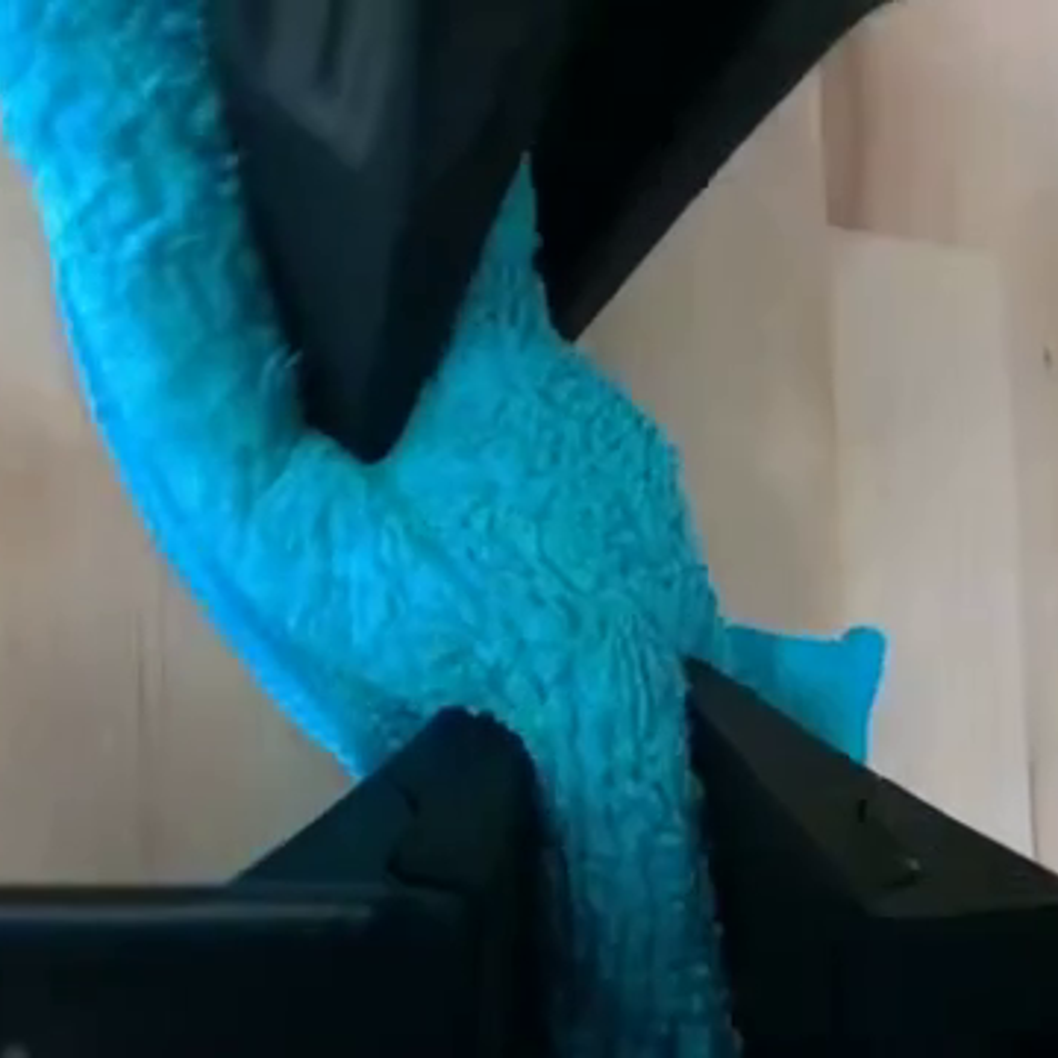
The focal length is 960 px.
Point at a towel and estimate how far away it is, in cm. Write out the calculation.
Location: (471, 574)
Edges: (219, 626), (574, 350)
Apparent size = sqrt((574 - 219)^2 + (626 - 350)^2) = 450 px
Actual size: about 4.6 cm
Distance = focal length * actual size / apparent size = 960 * 4.6 / 450 = 9.8 cm
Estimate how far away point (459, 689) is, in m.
0.09
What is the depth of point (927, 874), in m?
0.06
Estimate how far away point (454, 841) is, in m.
0.06
